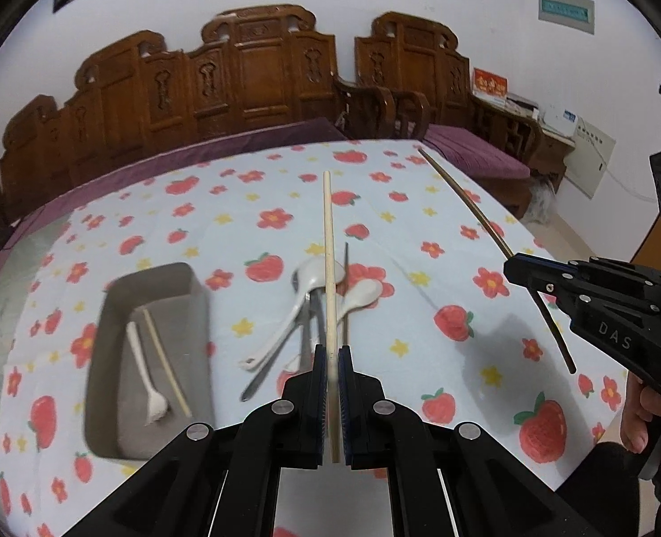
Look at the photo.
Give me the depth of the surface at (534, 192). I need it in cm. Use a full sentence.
The depth of the surface at (534, 192) is 129.8 cm.
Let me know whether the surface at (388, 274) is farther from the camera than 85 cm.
No
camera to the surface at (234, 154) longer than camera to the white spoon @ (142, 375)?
Yes
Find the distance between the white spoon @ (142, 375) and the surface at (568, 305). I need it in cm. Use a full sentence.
A straight line from the white spoon @ (142, 375) to the surface at (568, 305) would be 36.2 cm long.
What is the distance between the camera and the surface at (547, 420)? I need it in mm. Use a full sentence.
The range from the camera to the surface at (547, 420) is 193 mm.
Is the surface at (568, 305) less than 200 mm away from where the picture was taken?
Yes
